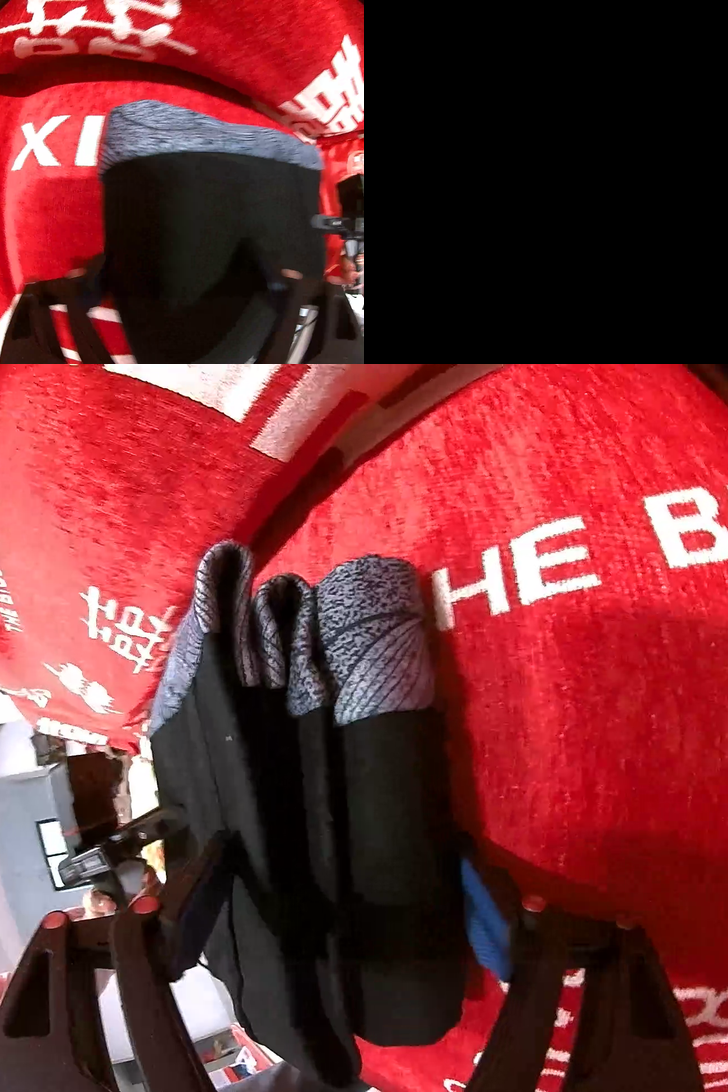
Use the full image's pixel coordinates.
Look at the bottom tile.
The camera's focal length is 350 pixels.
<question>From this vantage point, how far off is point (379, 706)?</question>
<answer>The image puts point (379, 706) at a depth of 3.6 inches.</answer>
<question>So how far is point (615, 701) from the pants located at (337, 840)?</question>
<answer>The distance from point (615, 701) to the pants located at (337, 840) is 3.4 inches.</answer>
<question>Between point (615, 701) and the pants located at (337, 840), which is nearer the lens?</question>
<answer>Between the pants located at (337, 840) and point (615, 701), the one more in the foreground is point (615, 701).</answer>
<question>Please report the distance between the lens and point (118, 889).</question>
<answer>The camera is separated from point (118, 889) by 9.3 inches.</answer>
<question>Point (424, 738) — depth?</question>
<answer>The z-distance from the camera to point (424, 738) is 3.7 inches.</answer>
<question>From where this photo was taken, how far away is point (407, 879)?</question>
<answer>Measured from the camera, point (407, 879) is 3.3 inches away.</answer>
